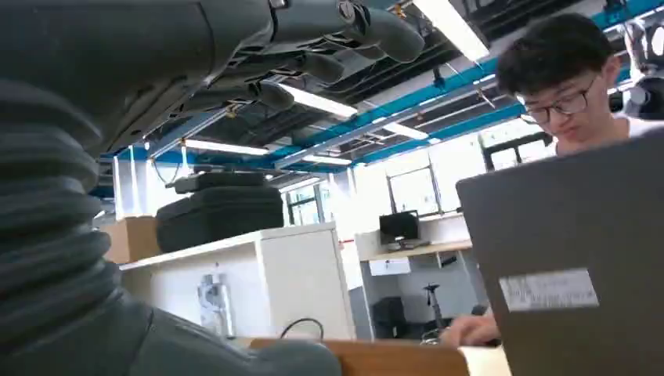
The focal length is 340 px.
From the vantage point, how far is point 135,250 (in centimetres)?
89.6
